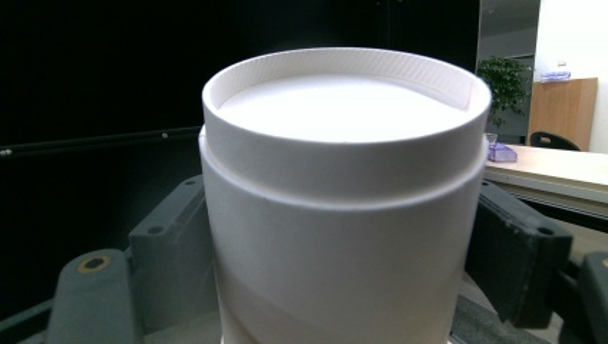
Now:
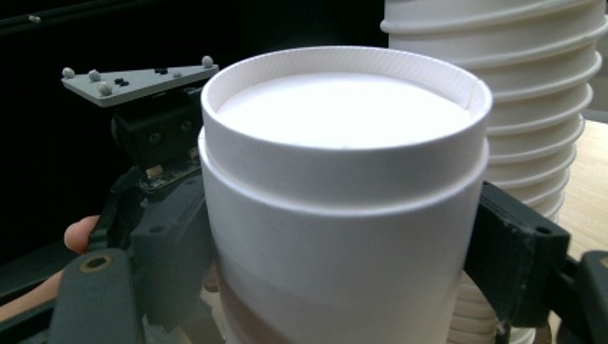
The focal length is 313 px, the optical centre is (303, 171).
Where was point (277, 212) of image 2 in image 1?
moved
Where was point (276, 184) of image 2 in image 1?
moved
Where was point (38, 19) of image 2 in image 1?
[9, 152]
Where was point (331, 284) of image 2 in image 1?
moved
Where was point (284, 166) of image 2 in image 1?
moved
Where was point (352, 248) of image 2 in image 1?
moved
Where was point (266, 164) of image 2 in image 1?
moved
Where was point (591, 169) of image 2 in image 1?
out of view
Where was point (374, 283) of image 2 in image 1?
moved
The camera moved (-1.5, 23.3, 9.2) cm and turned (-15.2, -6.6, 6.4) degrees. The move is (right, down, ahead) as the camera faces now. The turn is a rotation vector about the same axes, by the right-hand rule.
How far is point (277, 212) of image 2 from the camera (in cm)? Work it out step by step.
Same point in image 1: it moved, so can't triangulate
Depth by eye ≈ 5.6 cm
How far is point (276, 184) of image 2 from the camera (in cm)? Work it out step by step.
Same point in image 1: it moved, so can't triangulate
Depth by eye ≈ 5.5 cm
